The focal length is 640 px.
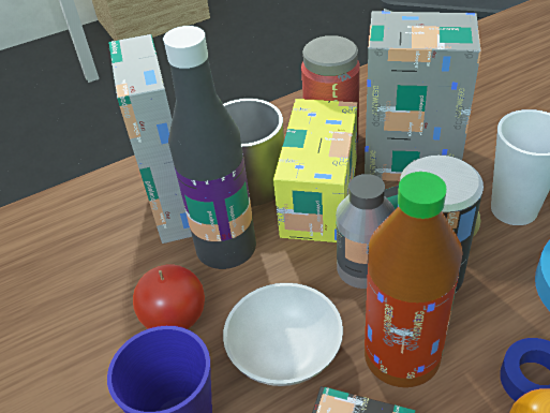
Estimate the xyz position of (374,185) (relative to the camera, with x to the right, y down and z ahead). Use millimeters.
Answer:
(83, -18, 535)

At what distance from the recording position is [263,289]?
0.562m

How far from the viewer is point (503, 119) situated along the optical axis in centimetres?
59.3

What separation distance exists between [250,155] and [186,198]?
9.2 cm

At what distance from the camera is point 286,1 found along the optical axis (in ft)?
9.361

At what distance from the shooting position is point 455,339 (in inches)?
21.44

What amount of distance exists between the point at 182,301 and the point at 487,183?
347mm

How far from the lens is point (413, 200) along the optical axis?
0.396m

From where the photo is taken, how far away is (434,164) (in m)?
0.523

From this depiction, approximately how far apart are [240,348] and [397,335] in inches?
5.61

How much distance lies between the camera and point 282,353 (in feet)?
1.787

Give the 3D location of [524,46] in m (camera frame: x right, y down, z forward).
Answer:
(0.335, -0.214, 0.855)

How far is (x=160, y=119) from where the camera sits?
1.806 ft

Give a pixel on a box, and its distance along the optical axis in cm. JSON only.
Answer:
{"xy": [315, 168], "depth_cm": 59.4}

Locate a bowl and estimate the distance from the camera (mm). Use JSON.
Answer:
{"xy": [283, 334], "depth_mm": 558}
